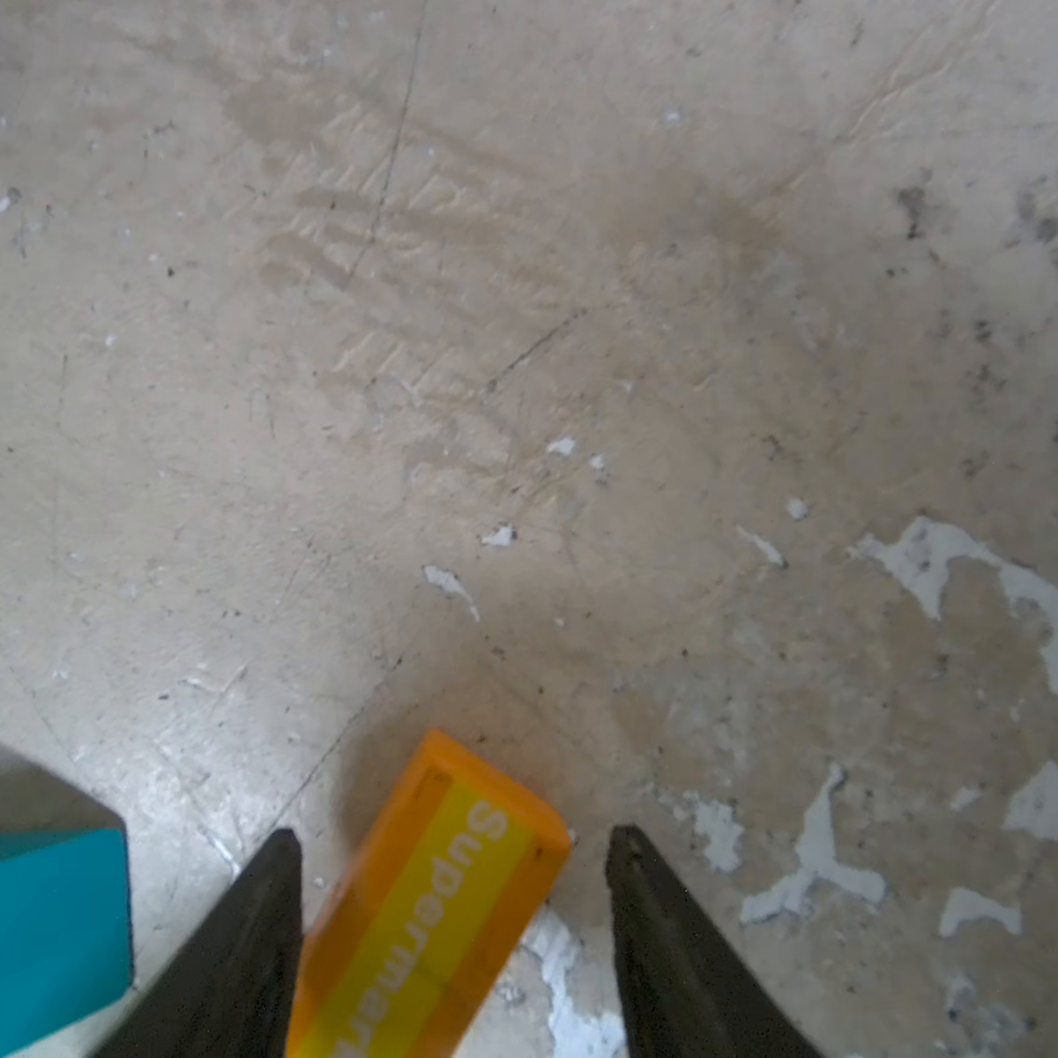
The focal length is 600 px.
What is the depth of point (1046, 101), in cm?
11.6
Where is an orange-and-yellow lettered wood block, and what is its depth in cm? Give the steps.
Position in the image: (421, 923)
Edges: (343, 881), (499, 972)
Apparent size = sqrt((499 - 343)**2 + (972 - 881)**2) = 181 px
Physical size ~ 2.9 cm
Distance from the camera = focal length * physical size / apparent size = 600 * 2.9 / 181 = 9.6 cm
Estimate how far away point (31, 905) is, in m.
0.099
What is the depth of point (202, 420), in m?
0.112
